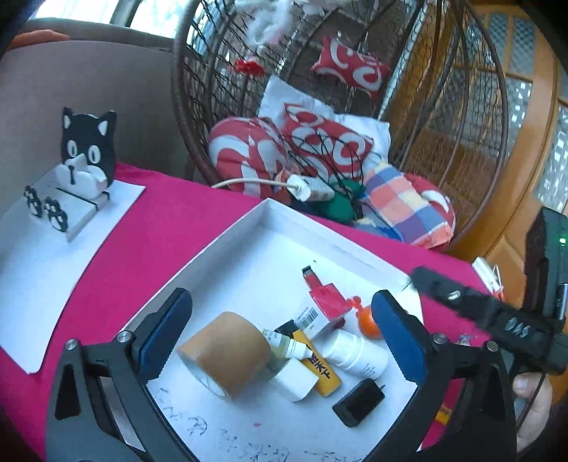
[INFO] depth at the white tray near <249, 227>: 27 centimetres.
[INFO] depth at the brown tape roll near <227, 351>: 12 centimetres.
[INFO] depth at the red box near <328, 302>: 18 centimetres.
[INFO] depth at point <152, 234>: 23 centimetres.
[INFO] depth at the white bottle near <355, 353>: 16 centimetres.
